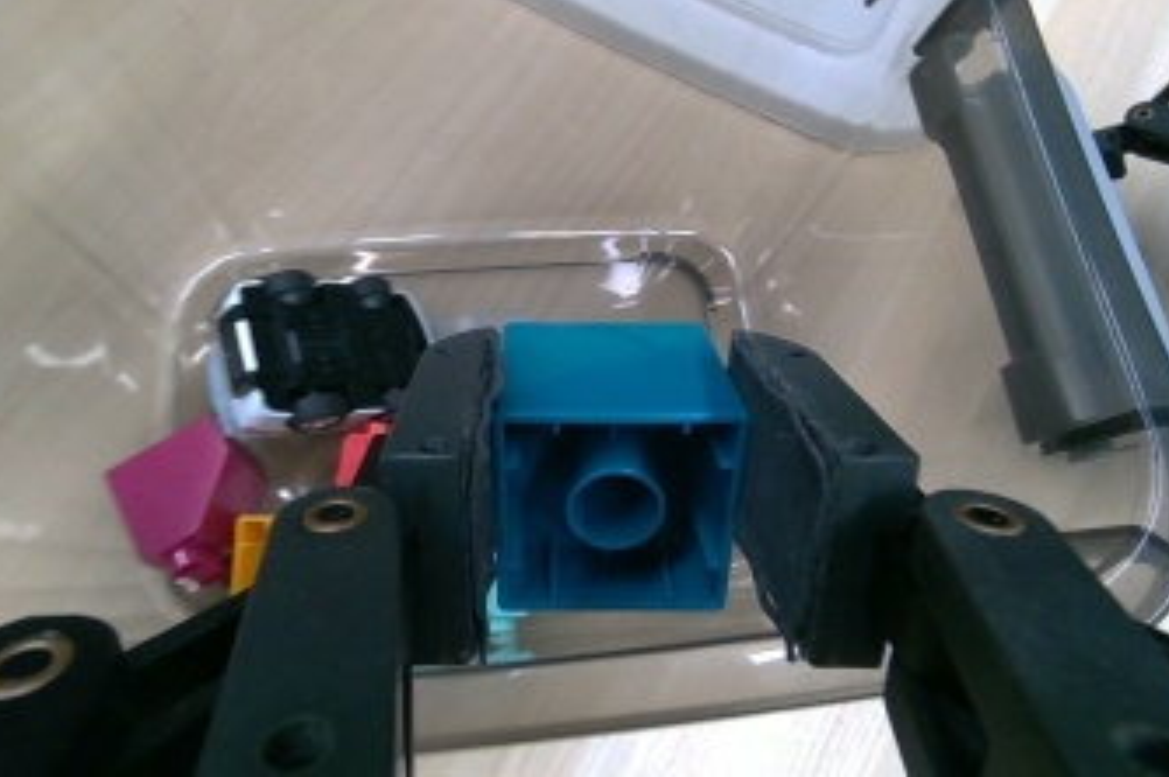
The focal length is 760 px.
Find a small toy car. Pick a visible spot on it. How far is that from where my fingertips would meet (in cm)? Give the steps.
Where the fingertips would meet: pixel (618, 400), depth ≈ 11.2 cm
Small toy car: pixel (320, 348), depth ≈ 20.6 cm
Ahead = object depth - fingertip depth = 20.6 - 11.2 = 9.4 cm
Right of the fingertips ≈ -7.2 cm
Down from the fingertips ≈ -0.9 cm
Total distance = sqrt(ahead^2 + right^2 + down^2) = sqrt(9.4^2 + (-7.2)^2 + (-0.9)^2) = 11.9 cm
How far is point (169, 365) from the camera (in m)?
0.250
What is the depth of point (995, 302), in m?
0.159
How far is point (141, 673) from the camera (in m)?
0.063
